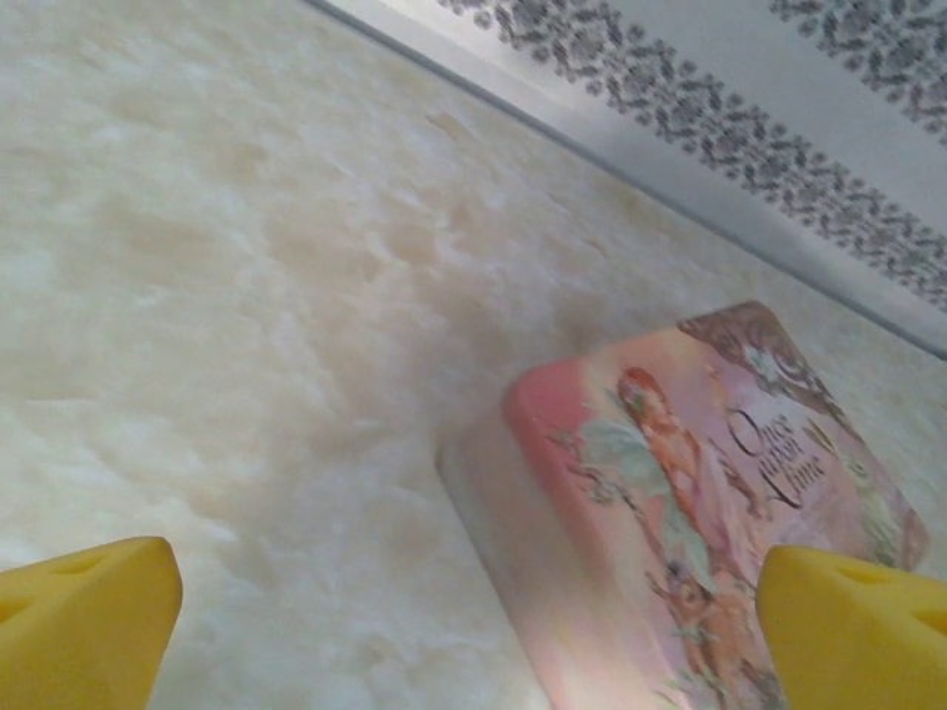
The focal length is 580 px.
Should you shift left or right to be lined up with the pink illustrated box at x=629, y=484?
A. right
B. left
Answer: A.
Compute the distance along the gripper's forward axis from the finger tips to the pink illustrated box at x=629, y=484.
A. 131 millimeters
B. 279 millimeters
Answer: A.
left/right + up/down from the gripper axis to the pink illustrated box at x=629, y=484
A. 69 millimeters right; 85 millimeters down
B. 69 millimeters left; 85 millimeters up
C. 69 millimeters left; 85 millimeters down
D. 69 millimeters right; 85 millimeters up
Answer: A.
